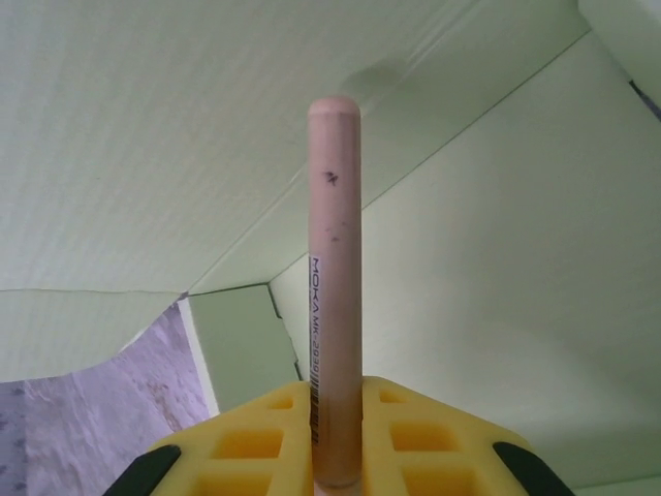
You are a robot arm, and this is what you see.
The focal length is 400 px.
Input: How far is the spot at pixel 39,391 beyond the spot at pixel 318,185 as seen from the camera? Roughly is fine.
Output: 339 mm
Input: How far back from the lens is the spot at pixel 469,203? Roughly is fine.
Output: 123 mm
Input: Tell me how far into the scene the thin tan wooden stick at 335,279 sits, measured from the camera. Roughly is fine.
Output: 77 mm
Input: I'm wondering how far the spot at pixel 469,203 is from the thin tan wooden stick at 335,279. Roughly is fine.
Output: 64 mm
Input: Relative to the camera, is the spot at pixel 368,233 nearer than the spot at pixel 561,197? True or false?
Output: false
